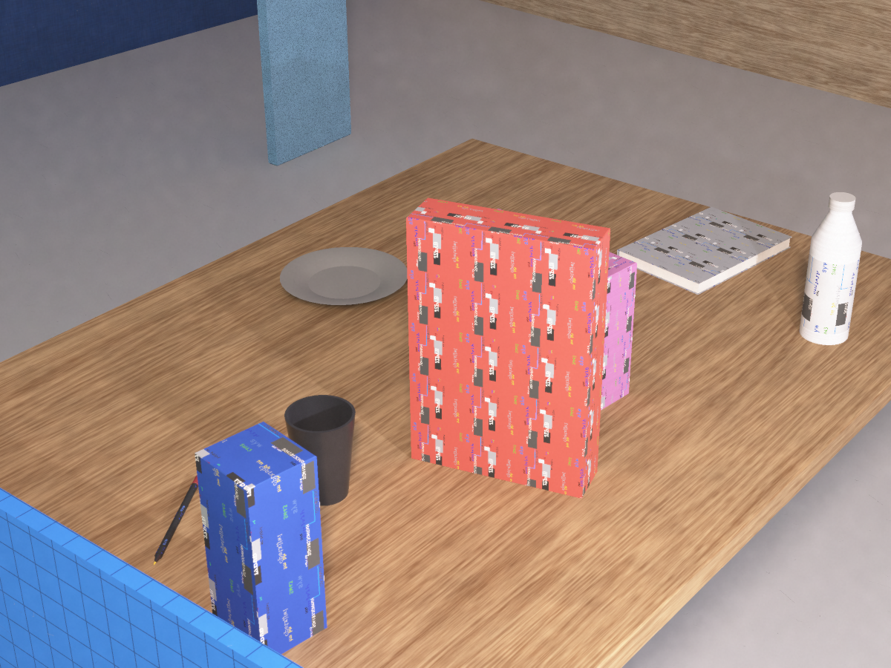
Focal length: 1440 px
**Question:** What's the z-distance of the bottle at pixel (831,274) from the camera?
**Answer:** 1.72 m, roughly.

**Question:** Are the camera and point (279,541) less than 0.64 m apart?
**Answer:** No.

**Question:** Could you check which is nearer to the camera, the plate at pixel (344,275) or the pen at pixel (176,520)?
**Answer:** Should be the pen.

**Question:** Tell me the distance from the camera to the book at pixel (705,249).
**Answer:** Somewhere near 1.97 m.

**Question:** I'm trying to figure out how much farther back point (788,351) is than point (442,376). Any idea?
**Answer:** 0.27 m behind.

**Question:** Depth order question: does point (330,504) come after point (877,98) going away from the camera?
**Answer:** No.

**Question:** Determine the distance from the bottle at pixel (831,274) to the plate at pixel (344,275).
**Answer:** approx 0.64 m

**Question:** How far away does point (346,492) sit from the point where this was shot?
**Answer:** It's roughly 1.49 m from the lens.

